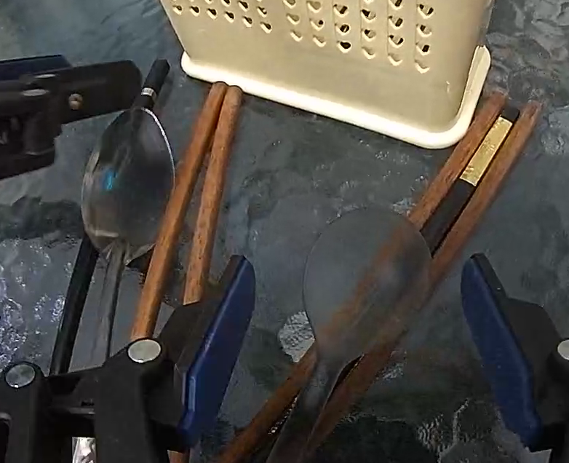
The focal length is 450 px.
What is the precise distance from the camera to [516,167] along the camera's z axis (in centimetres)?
14.7

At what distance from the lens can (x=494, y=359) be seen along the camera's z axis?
0.289 feet

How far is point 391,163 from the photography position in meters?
0.16

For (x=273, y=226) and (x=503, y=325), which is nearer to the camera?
(x=503, y=325)

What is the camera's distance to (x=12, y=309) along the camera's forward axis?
0.16m

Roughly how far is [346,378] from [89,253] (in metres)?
0.11

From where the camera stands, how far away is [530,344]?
0.08 metres

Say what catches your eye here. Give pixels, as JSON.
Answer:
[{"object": "gold band", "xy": [471, 172]}]

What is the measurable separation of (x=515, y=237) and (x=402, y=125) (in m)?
0.06

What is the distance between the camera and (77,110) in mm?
136

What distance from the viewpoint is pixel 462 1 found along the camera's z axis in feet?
0.33

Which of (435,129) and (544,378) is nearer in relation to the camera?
(544,378)

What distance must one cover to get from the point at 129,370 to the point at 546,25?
0.729 feet

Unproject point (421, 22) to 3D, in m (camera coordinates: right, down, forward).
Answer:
(0.037, -0.058, 0.110)

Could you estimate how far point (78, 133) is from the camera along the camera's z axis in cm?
19.9

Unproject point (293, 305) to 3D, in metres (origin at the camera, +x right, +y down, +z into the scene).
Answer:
(0.003, 0.024, 0.144)

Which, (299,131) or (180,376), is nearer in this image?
(180,376)

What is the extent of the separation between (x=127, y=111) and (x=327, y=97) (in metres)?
0.08
